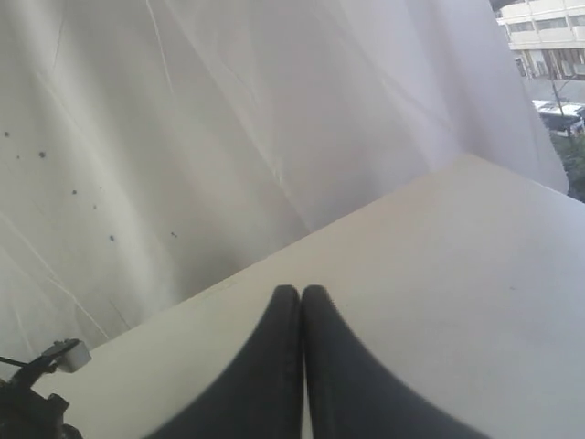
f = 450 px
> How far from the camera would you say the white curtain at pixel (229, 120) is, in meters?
It's about 0.779 m away.
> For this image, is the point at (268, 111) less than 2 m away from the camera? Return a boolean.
True
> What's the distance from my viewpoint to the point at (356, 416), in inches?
Estimated at 2.5 in.
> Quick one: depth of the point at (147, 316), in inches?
The depth is 34.6 in.
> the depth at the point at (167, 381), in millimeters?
585 mm from the camera.
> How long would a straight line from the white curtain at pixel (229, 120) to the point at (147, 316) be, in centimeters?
I get 41.5 cm.
